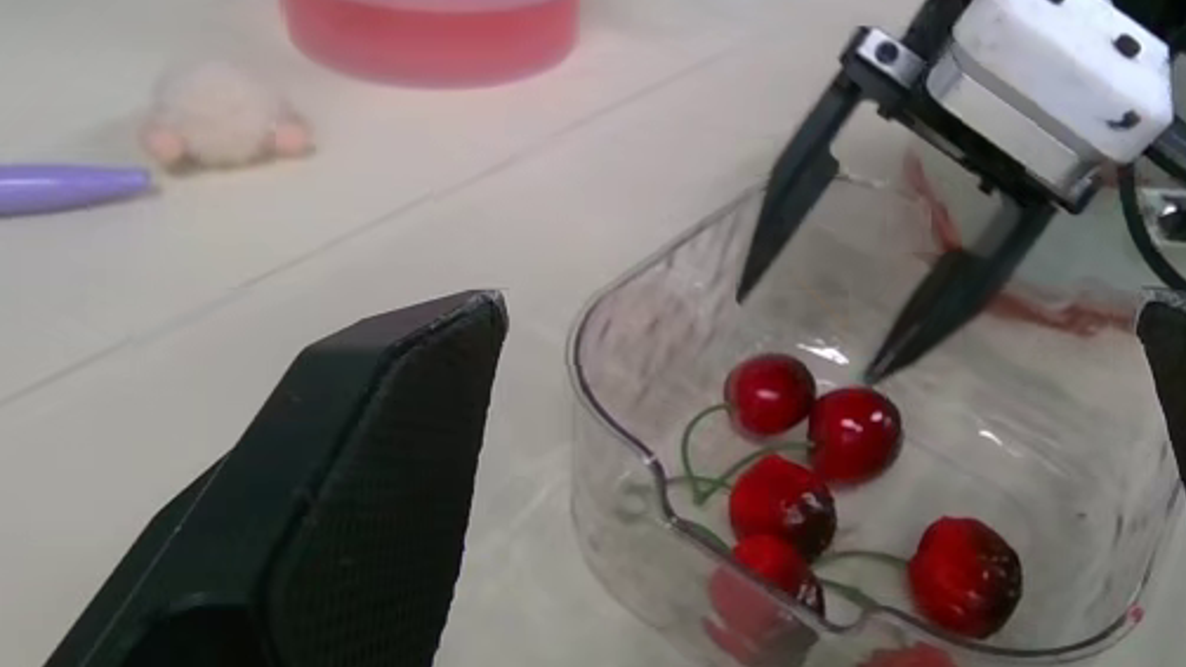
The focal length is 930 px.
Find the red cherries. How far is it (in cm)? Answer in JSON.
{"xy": [852, 432], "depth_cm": 28.7}
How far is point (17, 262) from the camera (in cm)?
33.2
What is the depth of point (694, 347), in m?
0.334
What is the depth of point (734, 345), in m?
0.345
